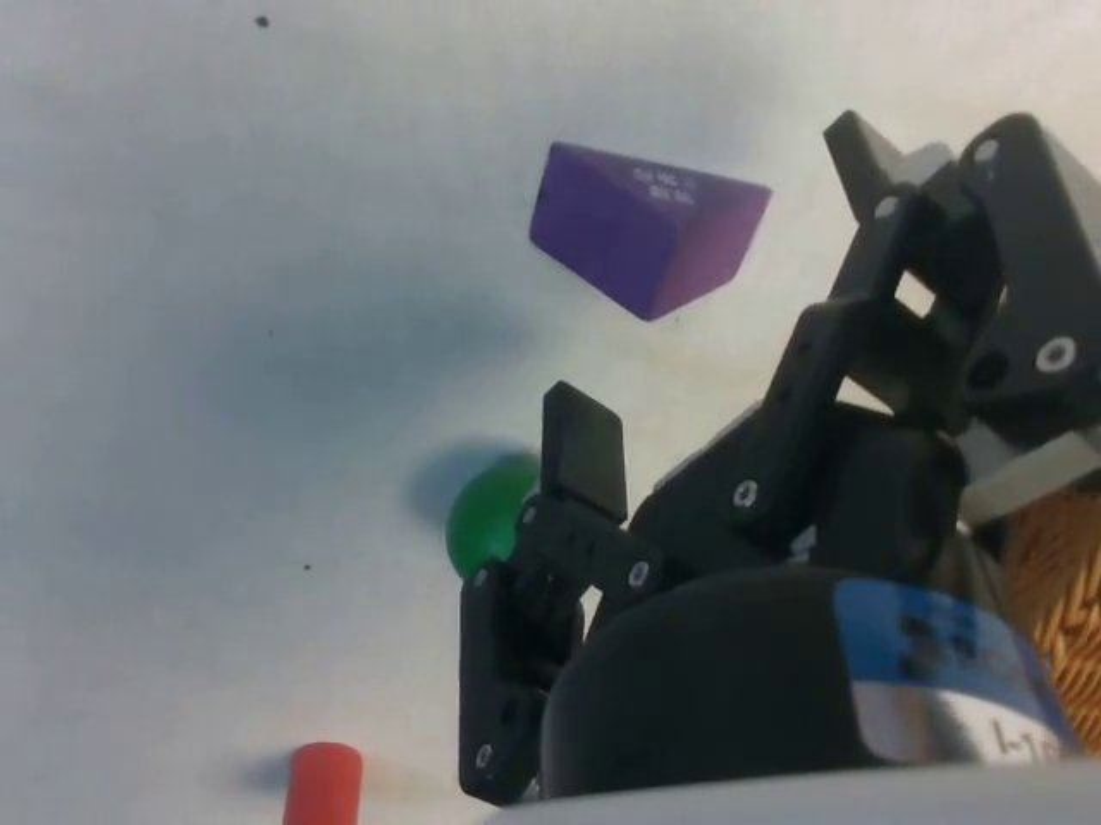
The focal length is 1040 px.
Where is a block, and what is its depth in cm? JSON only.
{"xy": [656, 232], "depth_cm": 24.5}
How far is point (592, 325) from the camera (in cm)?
29.7
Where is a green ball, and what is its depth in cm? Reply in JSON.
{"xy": [484, 514], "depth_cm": 30.4}
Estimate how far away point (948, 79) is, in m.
0.25
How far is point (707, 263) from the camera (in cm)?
26.5
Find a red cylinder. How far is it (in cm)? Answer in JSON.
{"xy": [327, 769], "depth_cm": 42.0}
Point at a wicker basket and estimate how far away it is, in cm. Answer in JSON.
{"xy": [1053, 562], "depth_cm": 30.1}
